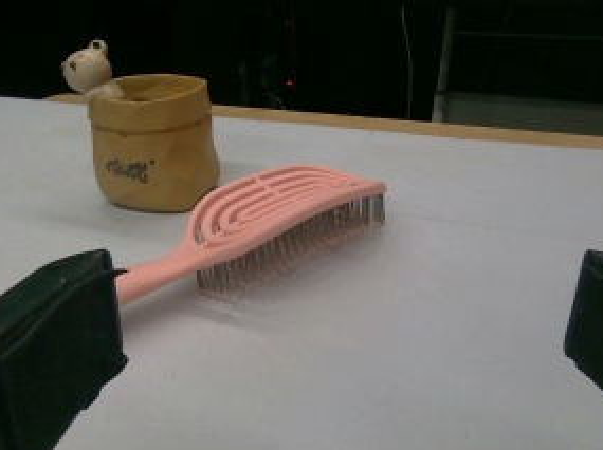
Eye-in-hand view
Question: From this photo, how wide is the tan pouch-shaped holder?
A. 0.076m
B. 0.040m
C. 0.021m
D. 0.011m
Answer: A

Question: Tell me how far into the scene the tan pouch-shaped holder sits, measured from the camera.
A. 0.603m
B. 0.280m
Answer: B

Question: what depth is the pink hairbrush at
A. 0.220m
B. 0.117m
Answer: A

